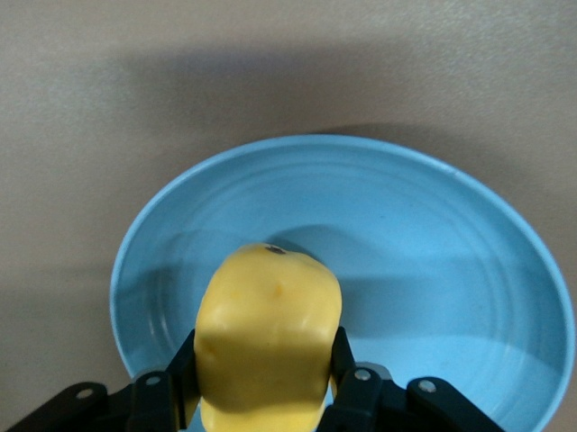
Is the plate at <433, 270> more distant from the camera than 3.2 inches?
yes
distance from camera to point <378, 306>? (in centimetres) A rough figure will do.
approx. 16 centimetres
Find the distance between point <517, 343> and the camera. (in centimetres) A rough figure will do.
approx. 15 centimetres
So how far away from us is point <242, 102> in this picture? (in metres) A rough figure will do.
approx. 0.14 metres
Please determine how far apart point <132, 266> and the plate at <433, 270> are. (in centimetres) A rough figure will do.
approx. 14 centimetres
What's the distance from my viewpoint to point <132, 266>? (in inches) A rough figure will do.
approx. 6 inches
